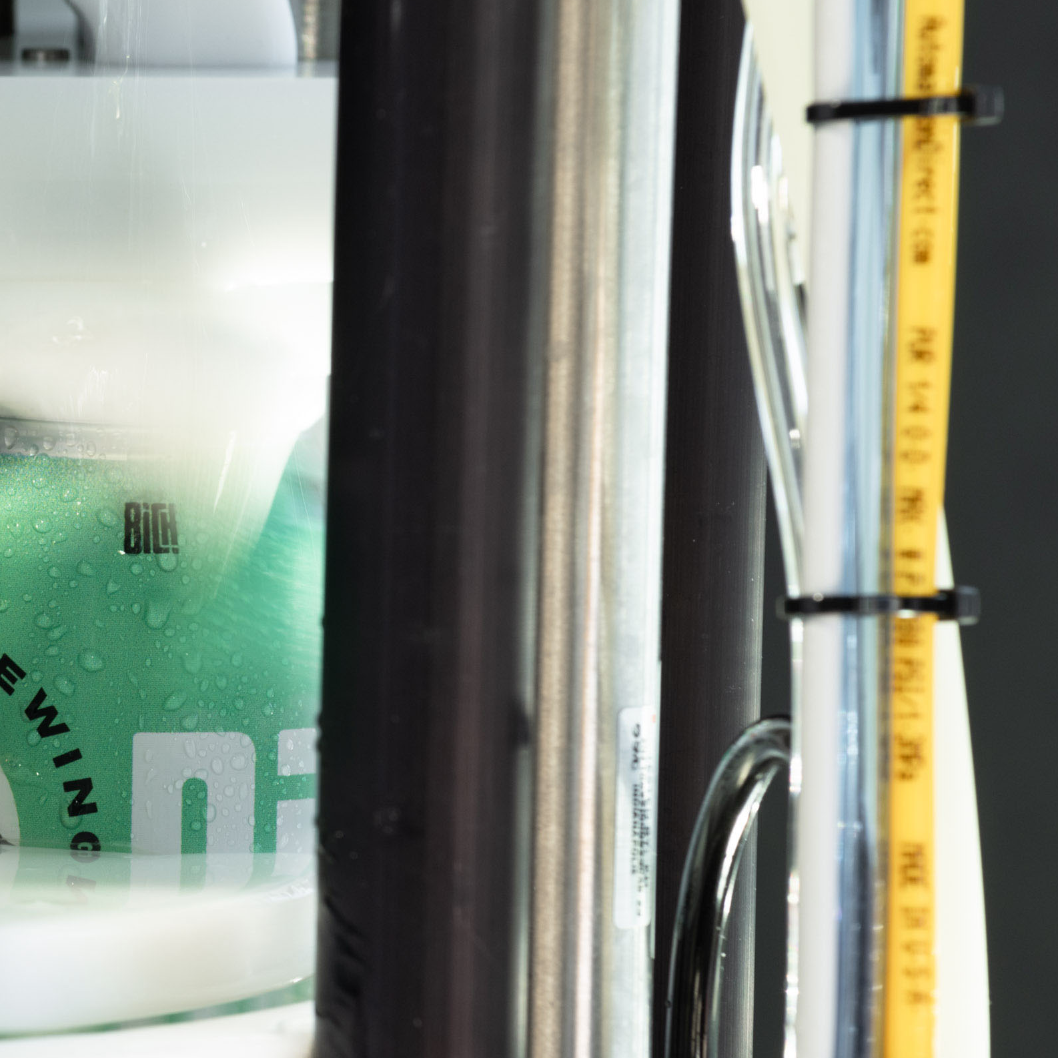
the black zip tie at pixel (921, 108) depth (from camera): 22 inches
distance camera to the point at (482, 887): 23 inches
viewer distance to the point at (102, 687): 27 inches
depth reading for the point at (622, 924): 24 inches
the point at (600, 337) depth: 23 inches
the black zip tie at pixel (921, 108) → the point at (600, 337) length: 2 inches
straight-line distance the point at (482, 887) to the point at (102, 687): 4 inches
